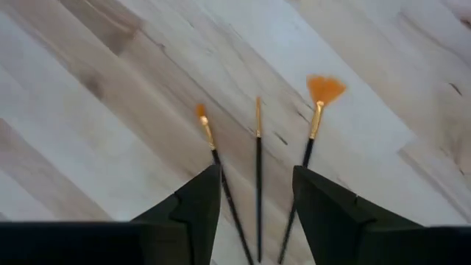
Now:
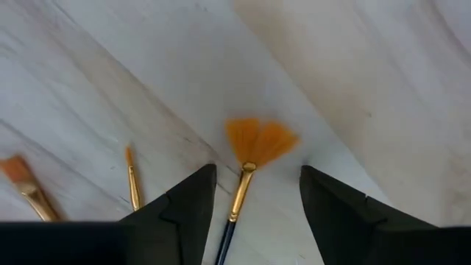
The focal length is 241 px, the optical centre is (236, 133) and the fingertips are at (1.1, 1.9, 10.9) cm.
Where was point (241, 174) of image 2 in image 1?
[315, 109]
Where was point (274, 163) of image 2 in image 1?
[334, 103]
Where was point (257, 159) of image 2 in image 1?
[324, 100]
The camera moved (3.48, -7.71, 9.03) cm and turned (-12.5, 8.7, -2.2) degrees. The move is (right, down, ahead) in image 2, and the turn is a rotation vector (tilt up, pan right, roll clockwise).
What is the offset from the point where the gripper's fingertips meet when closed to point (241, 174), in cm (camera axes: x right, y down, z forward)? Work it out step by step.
Match in image 1: (315, 109)
Lens distortion: small
Corrected for the turn = (315, 109) rotated by (12.5, -8.7, 2.2) degrees = (280, 58)
Parallax in y = 58 − 174 = -116 px
Pixels from centre = 58 − 133 = -75 px
Depth = (focal length × move down − pixels from centre × move ahead) / parallax = (241 × (-7.71) − (-75) × 9.03) / (-116) = (-1858.11 − (-677.25)) / (-116) = -1180.86 / (-116) = 10.2 cm
Right of the camera = (x − centre x) × depth / focal length = (241 − 236) × 10.2 / 241 = 0.2 cm
Down from the camera = (y − centre y) × depth / focal length = (174 − 133) × 10.2 / 241 = 1.7 cm
From the fingertips = (right, down, depth) − fingertips = (0.2, 1.7, 10.2) − (1.1, 1.9, 10.9) = (-0.9, -0.2, -0.7) cm
Between the fingers? yes
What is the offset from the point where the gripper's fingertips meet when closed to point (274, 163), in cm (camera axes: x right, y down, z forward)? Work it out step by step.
Match in image 1: (334, 103)
Lens distortion: small
Corrected for the turn = (334, 103) rotated by (12.5, -8.7, 2.2) degrees = (299, 53)
Parallax in y = 53 − 163 = -110 px
Pixels from centre = 53 − 133 = -80 px
Depth = (focal length × move down − pixels from centre × move ahead) / parallax = (241 × (-7.71) − (-80) × 9.03) / (-110) = (-1858.11 − (-722.4)) / (-110) = -1135.71 / (-110) = 10.3 cm
Right of the camera = (x − centre x) × depth / focal length = (274 − 236) × 10.3 / 241 = 1.6 cm
Down from the camera = (y − centre y) × depth / focal length = (163 − 133) × 10.3 / 241 = 1.3 cm
From the fingertips = (right, down, depth) − fingertips = (1.6, 1.3, 10.3) − (1.1, 1.9, 10.9) = (0.5, -0.6, -0.6) cm
Between the fingers? yes
